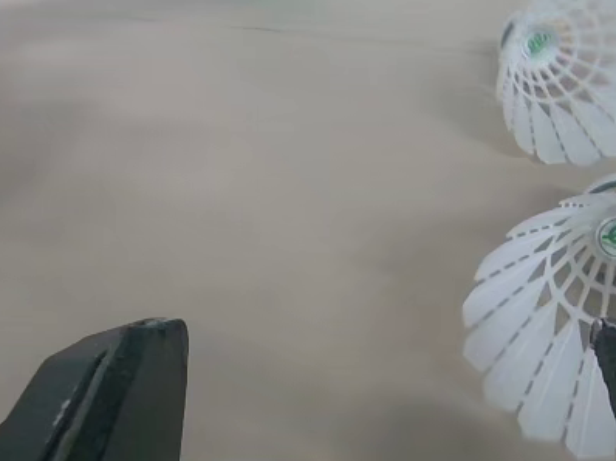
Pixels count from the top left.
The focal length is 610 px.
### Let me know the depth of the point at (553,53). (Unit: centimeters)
The camera is 20.3 cm from the point at (553,53).

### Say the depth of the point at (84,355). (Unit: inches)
It's 2.9 in away.

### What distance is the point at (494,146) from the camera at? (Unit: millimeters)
201 mm.

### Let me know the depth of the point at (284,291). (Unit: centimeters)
Looks like 15.9 cm.

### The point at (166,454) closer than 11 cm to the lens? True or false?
True

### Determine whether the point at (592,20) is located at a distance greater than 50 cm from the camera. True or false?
False

